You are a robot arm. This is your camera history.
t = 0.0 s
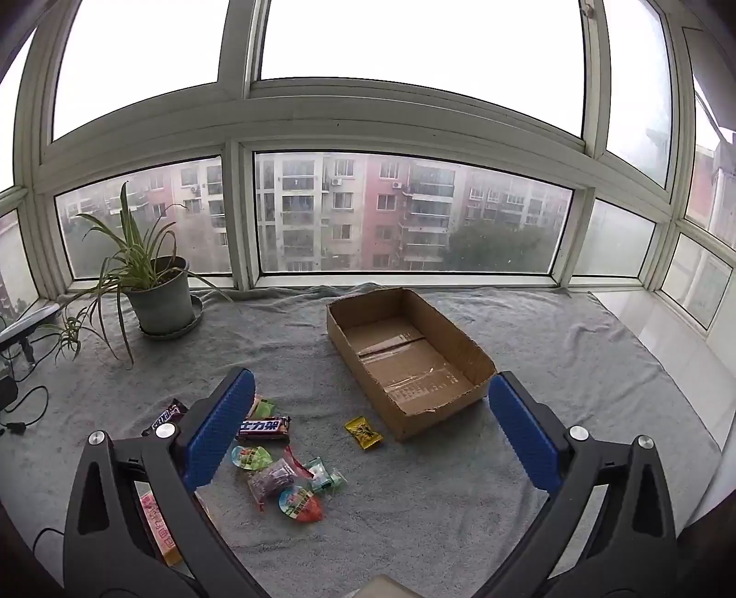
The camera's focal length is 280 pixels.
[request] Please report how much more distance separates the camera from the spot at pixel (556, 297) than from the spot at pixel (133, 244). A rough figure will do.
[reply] 33 cm.
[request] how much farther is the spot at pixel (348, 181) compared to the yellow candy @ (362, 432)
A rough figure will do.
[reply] 24 cm.
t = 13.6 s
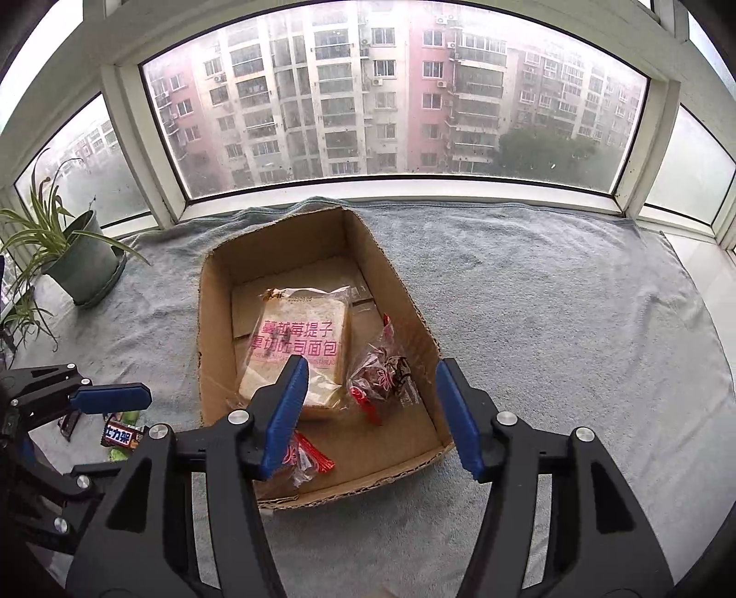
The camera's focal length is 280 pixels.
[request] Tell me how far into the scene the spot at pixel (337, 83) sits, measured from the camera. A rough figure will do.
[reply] 30 cm.
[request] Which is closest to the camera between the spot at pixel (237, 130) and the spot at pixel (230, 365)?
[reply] The spot at pixel (230, 365).
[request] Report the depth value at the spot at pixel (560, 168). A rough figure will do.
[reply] 38 cm.
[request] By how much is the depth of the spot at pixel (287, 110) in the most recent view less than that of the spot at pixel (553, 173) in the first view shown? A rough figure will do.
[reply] 21 cm.
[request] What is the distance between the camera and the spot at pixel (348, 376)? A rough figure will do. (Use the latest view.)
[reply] 22 cm.
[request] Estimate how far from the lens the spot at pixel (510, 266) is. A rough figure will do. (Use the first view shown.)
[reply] 73 cm.
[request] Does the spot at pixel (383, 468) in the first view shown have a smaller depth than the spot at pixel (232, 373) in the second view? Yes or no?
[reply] No.
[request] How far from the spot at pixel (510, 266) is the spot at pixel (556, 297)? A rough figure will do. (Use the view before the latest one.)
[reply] 17 cm.
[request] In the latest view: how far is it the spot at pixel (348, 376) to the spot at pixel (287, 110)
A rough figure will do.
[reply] 36 cm.
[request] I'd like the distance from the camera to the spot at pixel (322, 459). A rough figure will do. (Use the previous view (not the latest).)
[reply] 30 cm.
